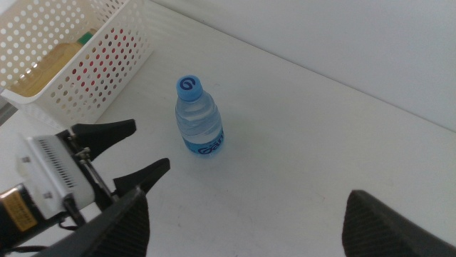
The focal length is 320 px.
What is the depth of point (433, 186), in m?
0.487
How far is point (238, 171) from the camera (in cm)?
51.6
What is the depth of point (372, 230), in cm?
9.7
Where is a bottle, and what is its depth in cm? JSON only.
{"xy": [198, 118], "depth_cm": 44.4}
